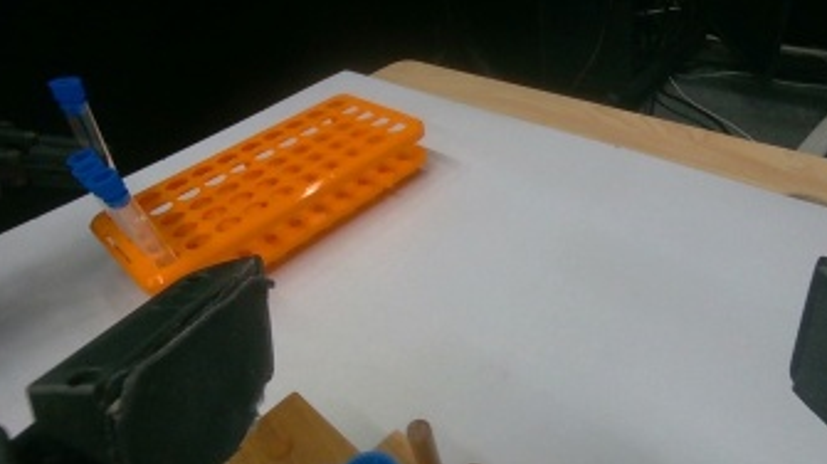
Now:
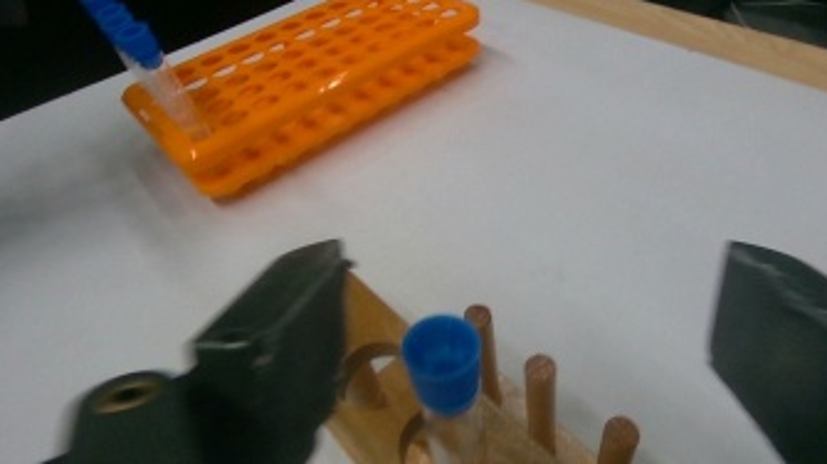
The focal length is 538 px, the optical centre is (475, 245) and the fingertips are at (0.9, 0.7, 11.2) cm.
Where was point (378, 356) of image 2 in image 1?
out of view
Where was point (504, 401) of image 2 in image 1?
out of view
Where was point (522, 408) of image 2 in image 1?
out of view
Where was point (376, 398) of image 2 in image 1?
out of view
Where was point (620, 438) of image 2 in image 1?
out of view
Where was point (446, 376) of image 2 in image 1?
out of view
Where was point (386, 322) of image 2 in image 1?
[334, 445]
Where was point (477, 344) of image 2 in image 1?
out of view
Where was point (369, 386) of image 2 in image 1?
out of view
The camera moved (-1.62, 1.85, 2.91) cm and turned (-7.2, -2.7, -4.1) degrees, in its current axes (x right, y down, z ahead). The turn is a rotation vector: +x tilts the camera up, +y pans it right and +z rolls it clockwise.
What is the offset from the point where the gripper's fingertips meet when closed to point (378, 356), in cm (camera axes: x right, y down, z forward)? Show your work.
Same point in image 1: out of view, so can't triangulate
Depth by eye ~ 16.3 cm
Right of the camera = (x - centre x) * depth / focal length = (378 - 475) * 16.3 / 538 = -2.9 cm
Down from the camera = (y - centre y) * depth / focal length = (356 - 245) * 16.3 / 538 = 3.4 cm
From the fingertips = (right, down, depth) - fingertips = (-2.9, 3.4, 16.3) - (0.9, 0.7, 11.2) = (-3.8, 2.7, 5.1) cm
Between the fingers? no
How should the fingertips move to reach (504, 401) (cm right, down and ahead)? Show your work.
Same point in image 1: out of view, so can't triangulate
Depth by eye ~ 21.6 cm
Right of the camera = (x - centre x) * depth / focal length = (504 - 475) * 21.6 / 538 = 1.2 cm
Down from the camera = (y - centre y) * depth / focal length = (401 - 245) * 21.6 / 538 = 6.3 cm
From the fingertips = (right, down, depth) - fingertips = (1.2, 6.3, 21.6) - (0.9, 0.7, 11.2) = (0.3, 5.6, 10.4) cm
Between the fingers? no
